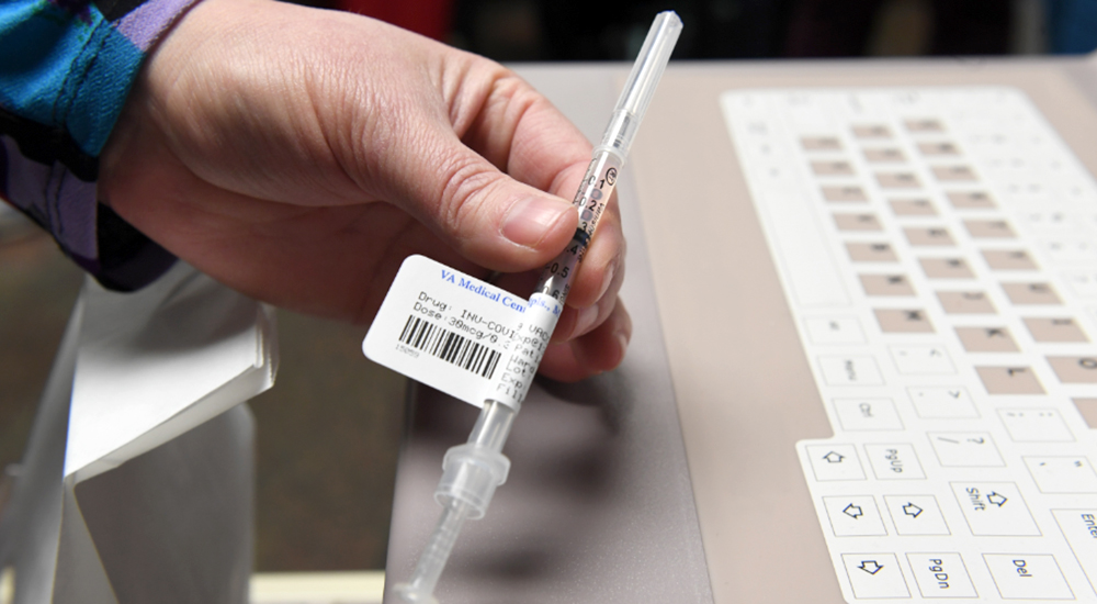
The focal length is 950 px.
the plastic tip of syringe seen at (651, 64) physical width (millimetres): 8
the keyboard key seen at (995, 510) overall length (millimetres): 24
the plastic tip of syringe seen at (651, 64) distance from viewpoint (millimetres): 248
